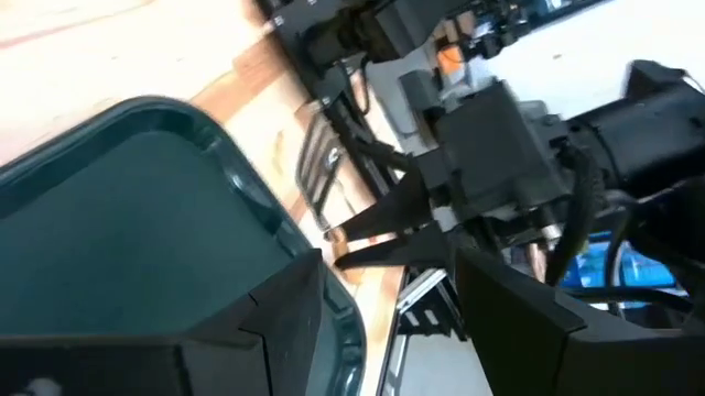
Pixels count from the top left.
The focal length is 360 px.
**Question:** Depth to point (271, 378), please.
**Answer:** 59 mm

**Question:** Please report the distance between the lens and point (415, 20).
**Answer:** 387 mm

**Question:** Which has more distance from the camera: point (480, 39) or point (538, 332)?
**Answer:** point (480, 39)

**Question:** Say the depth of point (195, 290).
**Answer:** 280 mm

